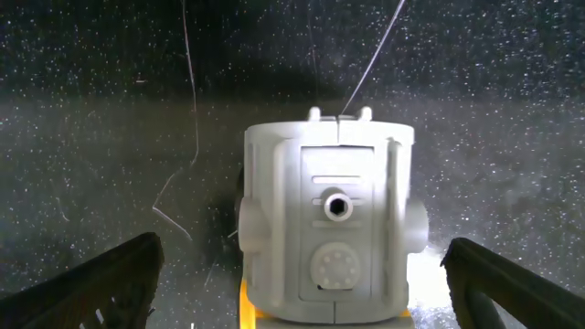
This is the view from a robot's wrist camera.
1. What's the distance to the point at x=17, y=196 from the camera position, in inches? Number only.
5.4
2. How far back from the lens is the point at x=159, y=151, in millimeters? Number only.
136
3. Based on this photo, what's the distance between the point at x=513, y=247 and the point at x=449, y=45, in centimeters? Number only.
9.9
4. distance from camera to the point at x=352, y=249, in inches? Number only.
2.6
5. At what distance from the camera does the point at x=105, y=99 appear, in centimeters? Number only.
13.6
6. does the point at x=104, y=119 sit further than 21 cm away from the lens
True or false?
false
